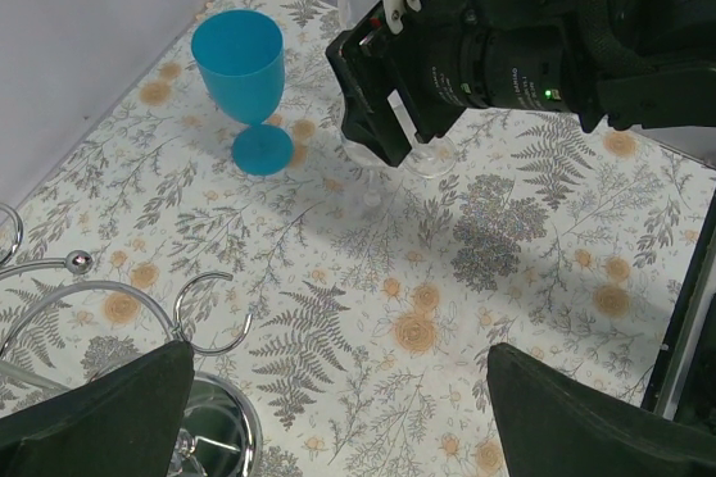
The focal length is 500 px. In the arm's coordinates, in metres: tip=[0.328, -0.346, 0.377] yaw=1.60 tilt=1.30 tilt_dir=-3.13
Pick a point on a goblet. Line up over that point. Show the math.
Goblet: pixel (245, 82)
Spot straight below the gripper: (330, 462)
Gap right in the picture ≈ -0.081 m
Gap up in the picture ≈ 0.311 m
Picture right, in the arm's axes = (cos(yaw), sin(yaw)) = (cos(1.60), sin(1.60)) = (-0.029, 1.000)
Picture up, in the arm's axes = (-sin(yaw), cos(yaw)) = (-1.000, -0.029)
Move = gap right × picture right + gap up × picture up = -0.081 × (-0.029, 1.000) + 0.311 × (-1.000, -0.029) = (-0.309, -0.090) m
New position = tip + move = (0.328, -0.346) + (-0.309, -0.090) = (0.019, -0.436) m
Distance to move = √((-0.309)² + (-0.090)²) = 0.322 m
Lined up before the move (within 0.02 m)? 0.322 ≥ 0.02, so no
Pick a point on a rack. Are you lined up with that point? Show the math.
Rack: pixel (212, 440)
Spot straight below the gripper: (330, 462)
Gap right in the picture ≈ -0.111 m
Gap up in the picture ≈ 0.018 m
Picture right, in the arm's axes = (cos(yaw), sin(yaw)) = (cos(1.60), sin(1.60)) = (-0.029, 1.000)
Picture up, in the arm's axes = (-sin(yaw), cos(yaw)) = (-1.000, -0.029)
Move = gap right × picture right + gap up × picture up = -0.111 × (-0.029, 1.000) + 0.018 × (-1.000, -0.029) = (-0.015, -0.112) m
New position = tip + move = (0.328, -0.346) + (-0.015, -0.112) = (0.313, -0.458) m
Distance to move = √((-0.015)² + (-0.112)²) = 0.113 m
Lined up (within 0.02 m)? 0.113 ≥ 0.02, so no
